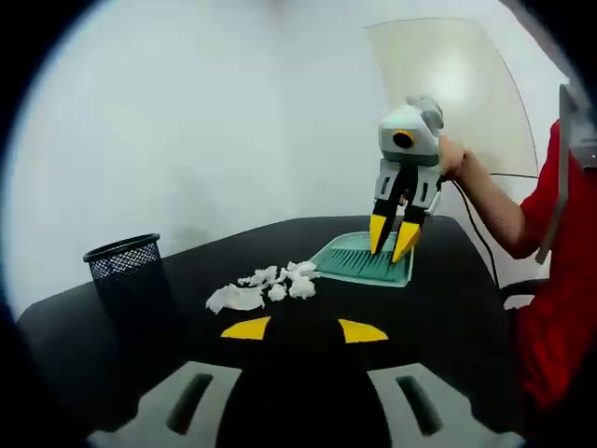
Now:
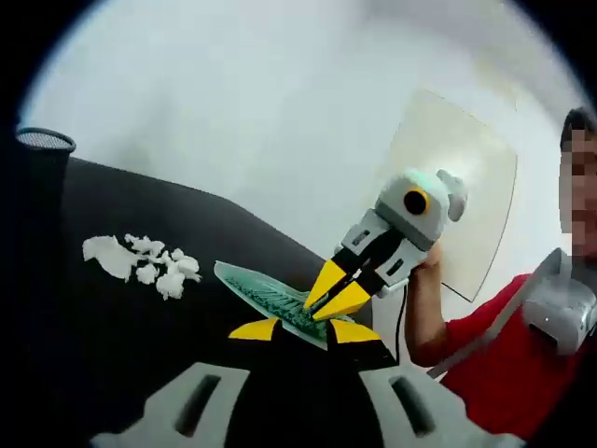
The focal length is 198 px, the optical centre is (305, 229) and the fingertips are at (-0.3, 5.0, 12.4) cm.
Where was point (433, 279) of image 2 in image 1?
[477, 175]
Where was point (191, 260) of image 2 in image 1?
[306, 263]
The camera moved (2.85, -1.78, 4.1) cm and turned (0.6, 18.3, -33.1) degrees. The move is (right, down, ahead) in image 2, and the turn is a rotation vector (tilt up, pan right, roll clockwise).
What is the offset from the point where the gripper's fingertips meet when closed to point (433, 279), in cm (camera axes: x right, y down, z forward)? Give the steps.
Same point in image 1: (477, 175)
Lens distortion: too large to triangulate
Estimated depth: about 24.1 cm
Right of the camera: about 18.9 cm
Down from the camera: about 7.4 cm
Offset = (right, down, depth) - fingertips = (18.9, 7.4, 24.1) - (-0.3, 5.0, 12.4) = (19.2, 2.4, 11.7) cm
If I closed now, would that point be between the fingertips? no
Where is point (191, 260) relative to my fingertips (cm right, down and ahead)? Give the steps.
Same point in image 1: (306, 263)
Lens distortion: too large to triangulate
Estimated depth: about 19.1 cm
Right of the camera: about -12.5 cm
Down from the camera: about 3.5 cm
Offset = (right, down, depth) - fingertips = (-12.5, 3.5, 19.1) - (-0.3, 5.0, 12.4) = (-12.2, -1.5, 6.7) cm
If I closed now, would that point be between the fingertips? no
